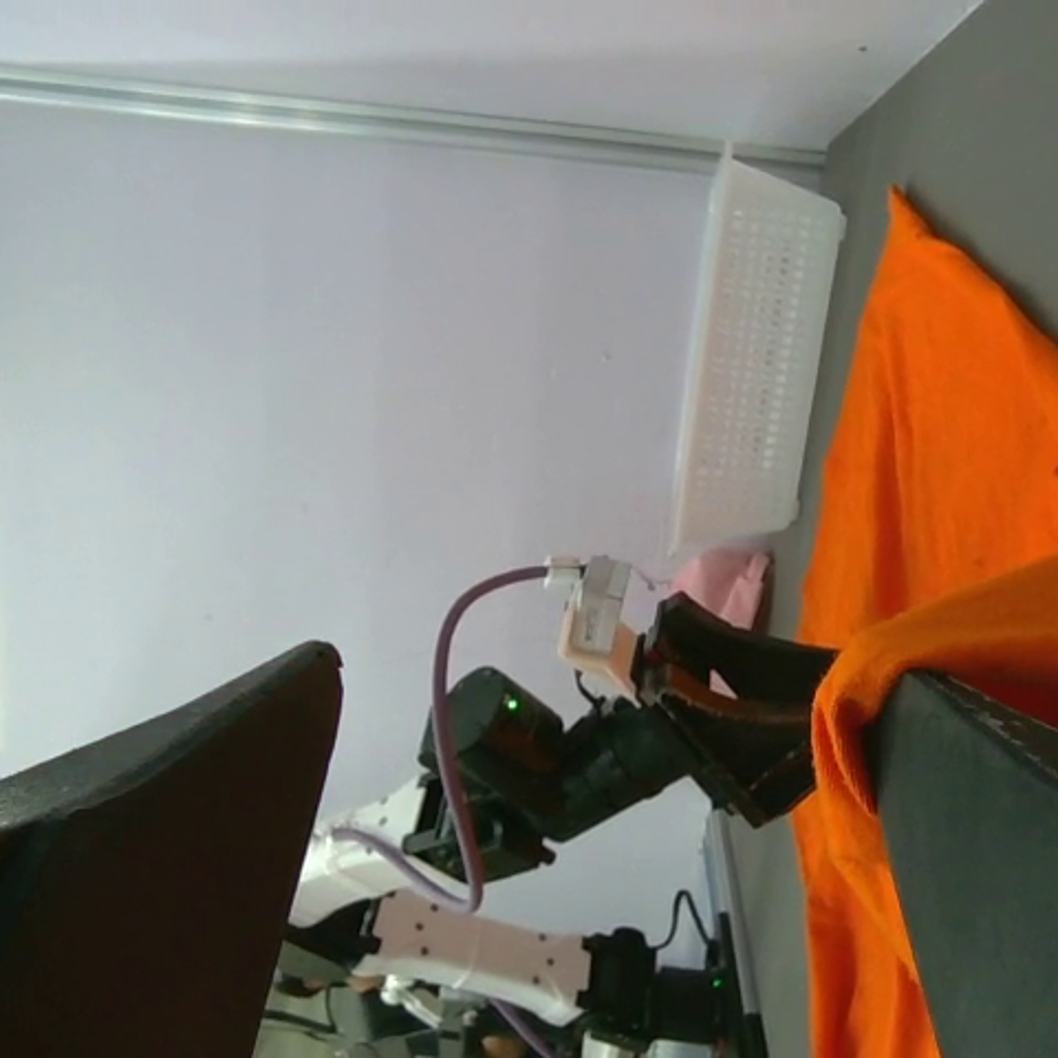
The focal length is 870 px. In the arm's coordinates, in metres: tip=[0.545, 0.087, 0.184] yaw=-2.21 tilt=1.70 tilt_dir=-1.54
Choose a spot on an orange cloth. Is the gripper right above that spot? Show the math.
Orange cloth: pixel (997, 452)
Going straight down, the gripper lands: right of the picture
Gap right in the picture ≈ 0.088 m, ignoring height (the point only appears left of the landing spot because of the viewpoint)
Gap up in the picture ≈ 0.200 m
Picture right, in the arm's axes = (cos(yaw), sin(yaw)) = (cos(-2.21), sin(-2.21)) = (-0.597, -0.803)
Picture up, in the arm's axes = (-sin(yaw), cos(yaw)) = (0.803, -0.597)
Move = gap right × picture right + gap up × picture up = 0.088 × (-0.597, -0.803) + 0.200 × (0.803, -0.597) = (0.108, -0.190) m
New position = tip + move = (0.545, 0.087) + (0.108, -0.190) = (0.653, -0.103) m
Length of the move = √(0.108² + (-0.190)²) = 0.219 m
Lined up (within 0.02 m)? 0.219 ≥ 0.02, so no
